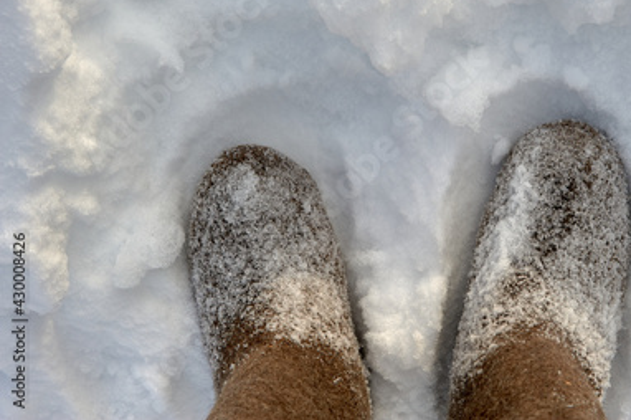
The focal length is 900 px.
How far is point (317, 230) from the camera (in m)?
0.670
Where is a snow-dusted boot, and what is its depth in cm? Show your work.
Pixel: (271, 295)
Edge pixels: (238, 149), (301, 417)
Size in the image = √((301 - 238)² + (417 - 149)²) = 275 px
Actual size ≈ 20.0 cm
Depth = focal length × actual size / size in the image = 900 × 20.0 / 275 = 65.5 cm
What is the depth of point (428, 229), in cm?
64.9
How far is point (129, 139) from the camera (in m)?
0.636
